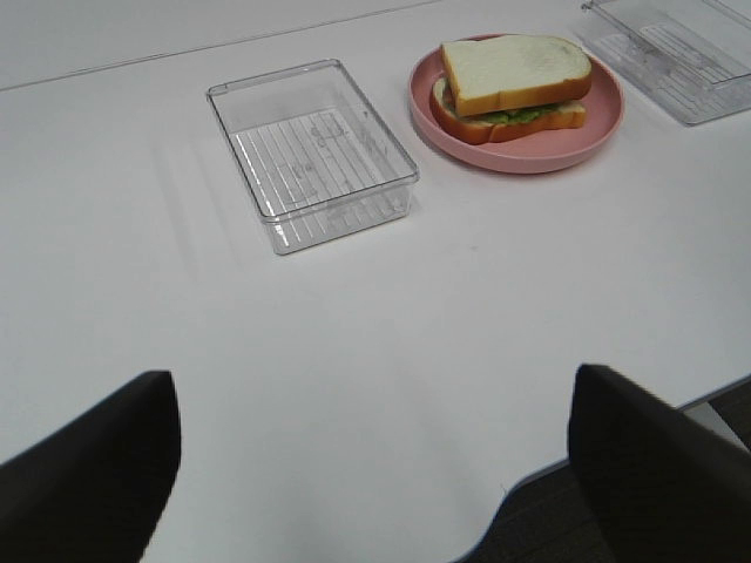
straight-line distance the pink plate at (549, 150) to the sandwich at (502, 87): 7.6 centimeters.
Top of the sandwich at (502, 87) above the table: 5.7 centimeters.
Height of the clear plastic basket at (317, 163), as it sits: 4.7 centimeters.
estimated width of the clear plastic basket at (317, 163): 13.5 centimeters.
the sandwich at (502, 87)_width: 15.0 centimeters.
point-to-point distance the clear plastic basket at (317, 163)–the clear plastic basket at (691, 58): 45.2 centimeters.
